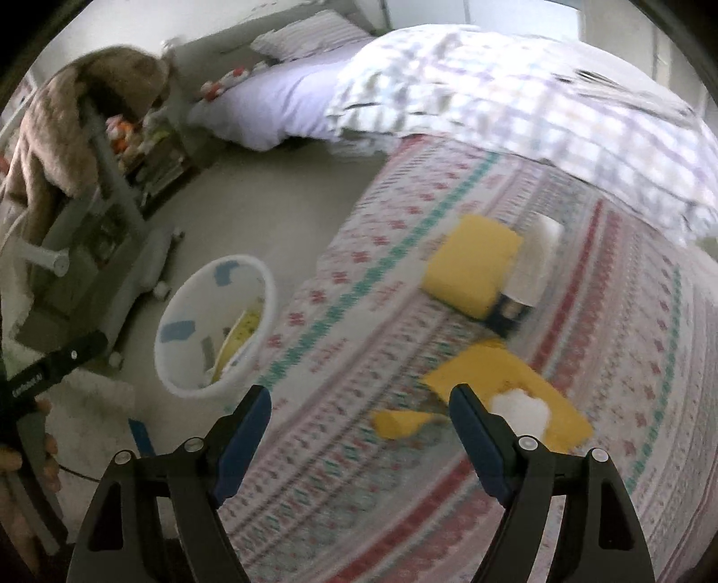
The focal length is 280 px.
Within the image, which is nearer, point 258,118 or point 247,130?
point 258,118

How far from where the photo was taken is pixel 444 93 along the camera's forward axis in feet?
0.941

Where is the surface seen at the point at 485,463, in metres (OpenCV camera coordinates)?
(0.039, 0.046, 0.071)

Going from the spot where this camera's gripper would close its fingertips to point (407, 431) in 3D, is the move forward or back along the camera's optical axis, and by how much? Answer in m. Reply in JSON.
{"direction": "forward", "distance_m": 0.036}

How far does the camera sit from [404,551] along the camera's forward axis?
137mm

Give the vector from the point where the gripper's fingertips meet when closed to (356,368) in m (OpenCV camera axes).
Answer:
(-0.005, 0.005, 0.083)

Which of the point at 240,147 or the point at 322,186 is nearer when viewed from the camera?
the point at 322,186

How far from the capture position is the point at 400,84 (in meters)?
0.310

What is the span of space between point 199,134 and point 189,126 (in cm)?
10.1

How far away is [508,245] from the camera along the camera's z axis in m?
0.201

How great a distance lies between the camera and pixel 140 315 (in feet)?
2.538

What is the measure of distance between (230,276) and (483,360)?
0.321 m

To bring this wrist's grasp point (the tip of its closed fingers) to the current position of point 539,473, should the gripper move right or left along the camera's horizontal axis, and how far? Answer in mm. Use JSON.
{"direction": "right", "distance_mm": 47}

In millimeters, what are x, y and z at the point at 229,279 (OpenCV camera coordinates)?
(-180, -49, 347)

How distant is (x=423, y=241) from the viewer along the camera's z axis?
0.258 meters

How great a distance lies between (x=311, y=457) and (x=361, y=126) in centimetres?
49.4

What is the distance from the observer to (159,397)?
60.1cm

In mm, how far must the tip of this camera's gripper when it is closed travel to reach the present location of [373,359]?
84

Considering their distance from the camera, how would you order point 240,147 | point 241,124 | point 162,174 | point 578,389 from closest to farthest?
point 578,389 < point 241,124 < point 162,174 < point 240,147

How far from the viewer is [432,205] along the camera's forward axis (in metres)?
0.280

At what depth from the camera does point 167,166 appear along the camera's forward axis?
111.2 centimetres

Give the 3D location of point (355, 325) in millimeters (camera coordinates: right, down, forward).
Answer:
(-5, 9, 229)

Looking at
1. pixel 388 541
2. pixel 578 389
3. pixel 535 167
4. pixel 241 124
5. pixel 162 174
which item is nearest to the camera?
pixel 388 541

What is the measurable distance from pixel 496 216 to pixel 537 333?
13.6 centimetres

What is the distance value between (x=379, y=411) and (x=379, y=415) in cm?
1.5

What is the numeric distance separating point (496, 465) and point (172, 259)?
1.141 m

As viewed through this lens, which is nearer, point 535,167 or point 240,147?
point 535,167
